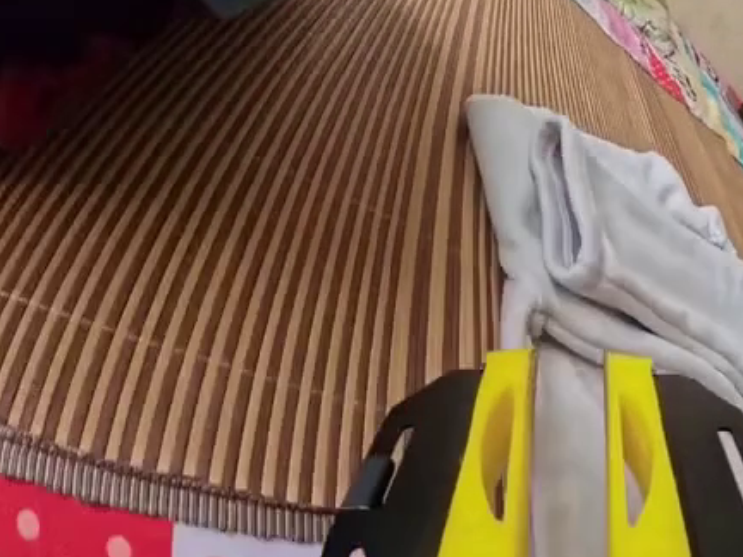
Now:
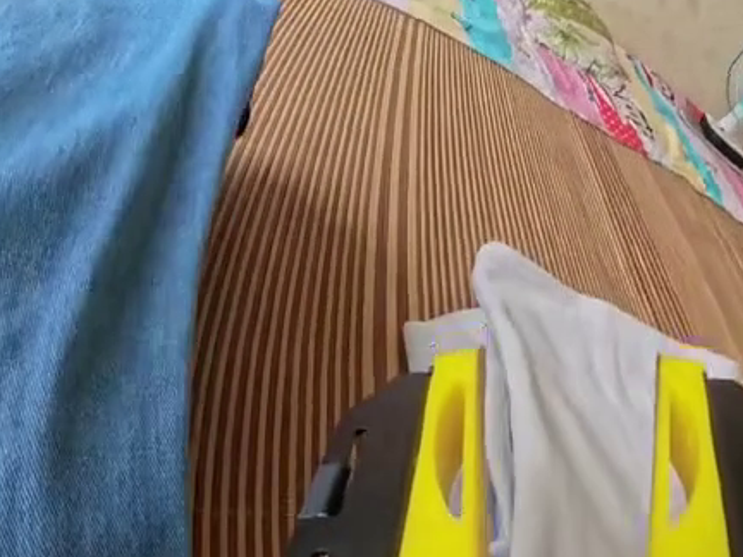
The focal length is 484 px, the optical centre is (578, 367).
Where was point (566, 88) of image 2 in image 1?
[621, 35]
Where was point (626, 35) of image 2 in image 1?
[681, 11]
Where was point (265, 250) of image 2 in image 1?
[351, 23]
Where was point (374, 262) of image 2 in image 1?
[443, 67]
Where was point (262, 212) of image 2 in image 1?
[352, 0]
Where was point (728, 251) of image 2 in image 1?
out of view
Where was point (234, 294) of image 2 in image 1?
[318, 38]
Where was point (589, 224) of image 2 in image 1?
[632, 130]
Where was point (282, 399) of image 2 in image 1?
[344, 116]
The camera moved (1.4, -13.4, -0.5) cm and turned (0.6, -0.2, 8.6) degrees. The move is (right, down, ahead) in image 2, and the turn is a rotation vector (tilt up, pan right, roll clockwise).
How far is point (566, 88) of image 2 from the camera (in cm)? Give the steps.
Same point in image 1: (621, 35)
Lens distortion: too large to triangulate
Depth ≈ 91.7 cm
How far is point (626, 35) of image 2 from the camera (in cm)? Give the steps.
Same point in image 1: (681, 11)
Lens distortion: too large to triangulate
Depth ≈ 145.9 cm
